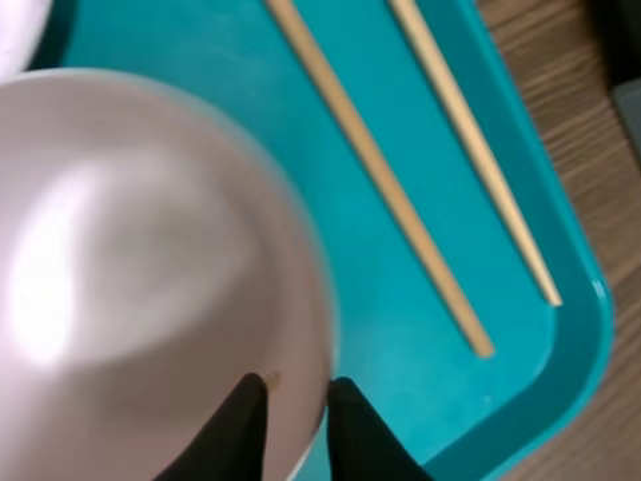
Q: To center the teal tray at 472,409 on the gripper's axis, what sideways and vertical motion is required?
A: It's 7.7 centimeters to the right and 7.8 centimeters down in the gripper's frame.
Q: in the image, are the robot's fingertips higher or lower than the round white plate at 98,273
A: The robot's fingertips are lower in the image.
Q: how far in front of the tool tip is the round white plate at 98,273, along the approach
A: Around 2.3 centimeters forward.
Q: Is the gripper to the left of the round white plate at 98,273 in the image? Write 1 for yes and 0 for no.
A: 0
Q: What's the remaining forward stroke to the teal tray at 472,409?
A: I'd say 6.8 centimeters.
